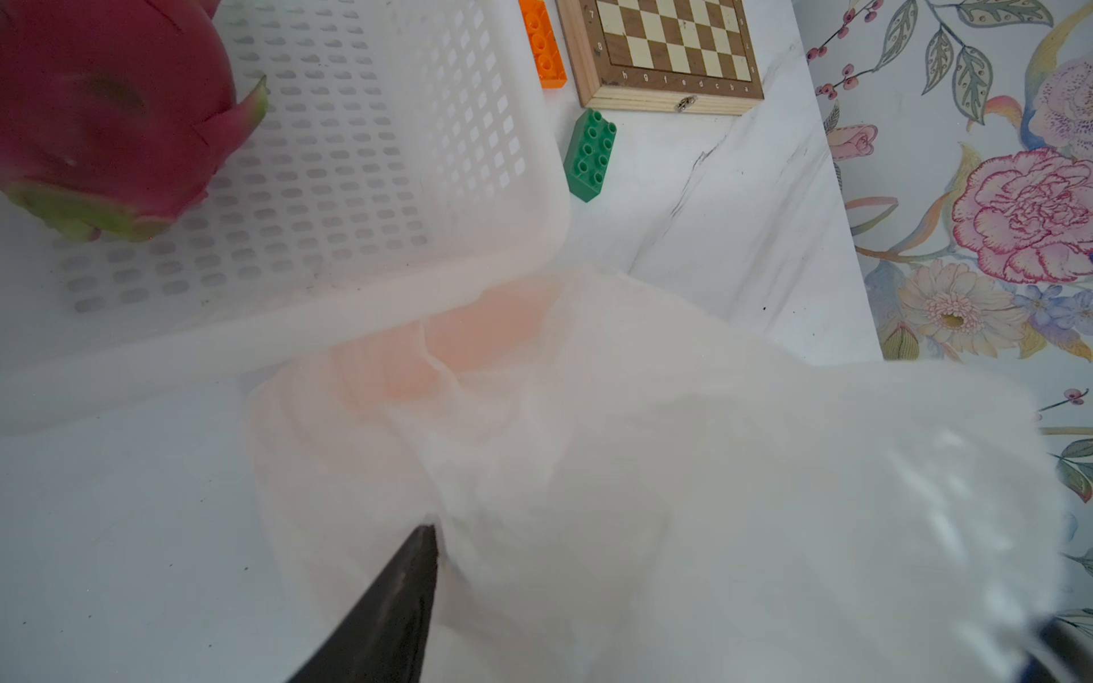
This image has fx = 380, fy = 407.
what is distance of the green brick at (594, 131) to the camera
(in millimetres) 318 millimetres
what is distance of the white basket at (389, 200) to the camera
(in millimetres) 248 millimetres
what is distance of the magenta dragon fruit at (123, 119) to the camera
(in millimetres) 133 millimetres
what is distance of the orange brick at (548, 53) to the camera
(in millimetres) 321 millimetres
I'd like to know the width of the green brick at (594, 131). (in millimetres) 36 millimetres
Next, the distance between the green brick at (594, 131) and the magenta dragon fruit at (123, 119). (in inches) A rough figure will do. 11 inches
